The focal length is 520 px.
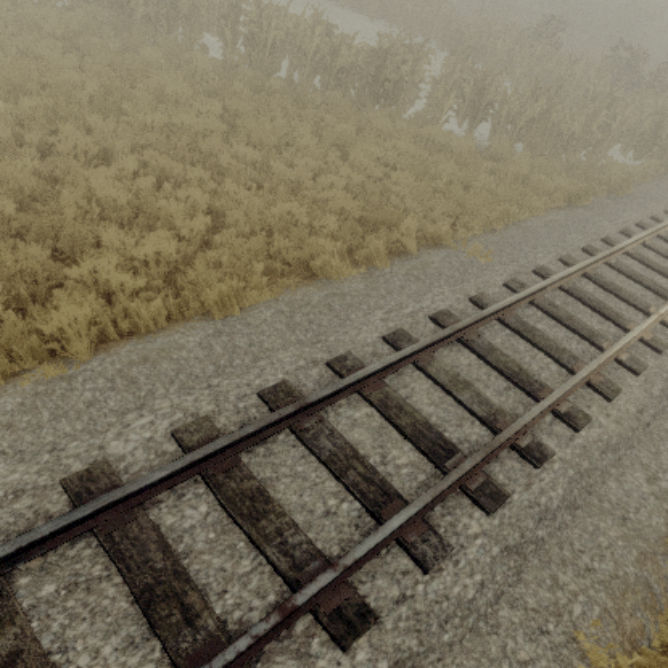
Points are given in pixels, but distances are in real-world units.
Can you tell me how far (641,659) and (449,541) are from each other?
80.5 inches

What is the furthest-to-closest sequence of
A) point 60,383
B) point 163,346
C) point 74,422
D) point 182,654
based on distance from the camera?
1. point 163,346
2. point 60,383
3. point 74,422
4. point 182,654

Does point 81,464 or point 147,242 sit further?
point 147,242

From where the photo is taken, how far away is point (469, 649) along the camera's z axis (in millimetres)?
4083

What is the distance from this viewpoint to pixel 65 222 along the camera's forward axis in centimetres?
741

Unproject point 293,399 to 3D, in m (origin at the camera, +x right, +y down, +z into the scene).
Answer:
(-0.44, 0.74, 5.52)

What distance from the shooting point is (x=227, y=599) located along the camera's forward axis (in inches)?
149

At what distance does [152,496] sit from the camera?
4.23 meters

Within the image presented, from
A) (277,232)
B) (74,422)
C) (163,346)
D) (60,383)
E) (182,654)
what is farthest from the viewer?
(277,232)

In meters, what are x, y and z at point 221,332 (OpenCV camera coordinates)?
(-1.41, 0.01, 6.42)

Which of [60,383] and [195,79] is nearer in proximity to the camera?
[60,383]

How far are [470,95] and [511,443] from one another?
49.1 ft

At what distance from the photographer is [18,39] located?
13.3m

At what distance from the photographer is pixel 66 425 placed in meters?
4.83

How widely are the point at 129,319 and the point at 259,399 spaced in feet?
7.66

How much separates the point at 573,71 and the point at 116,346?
26.9 m

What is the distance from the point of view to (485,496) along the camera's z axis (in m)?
5.14

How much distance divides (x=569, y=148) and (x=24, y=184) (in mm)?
16184

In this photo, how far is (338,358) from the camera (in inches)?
247

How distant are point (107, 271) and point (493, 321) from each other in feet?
18.0

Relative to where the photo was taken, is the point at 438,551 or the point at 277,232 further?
the point at 277,232

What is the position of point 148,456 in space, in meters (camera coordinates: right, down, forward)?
(-1.71, 1.14, 4.62)

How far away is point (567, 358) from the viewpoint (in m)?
7.52
